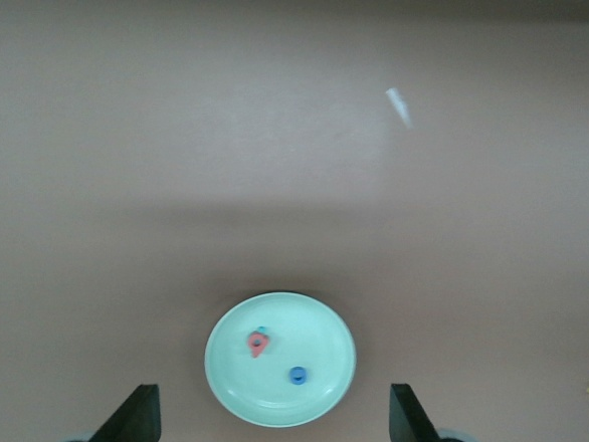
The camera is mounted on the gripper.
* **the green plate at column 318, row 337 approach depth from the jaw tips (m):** 0.369
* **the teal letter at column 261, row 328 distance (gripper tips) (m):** 0.373
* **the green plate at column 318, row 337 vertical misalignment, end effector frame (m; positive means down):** 0.097
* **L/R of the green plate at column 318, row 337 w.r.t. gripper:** right
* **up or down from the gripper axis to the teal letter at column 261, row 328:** down
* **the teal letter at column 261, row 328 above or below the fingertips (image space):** above
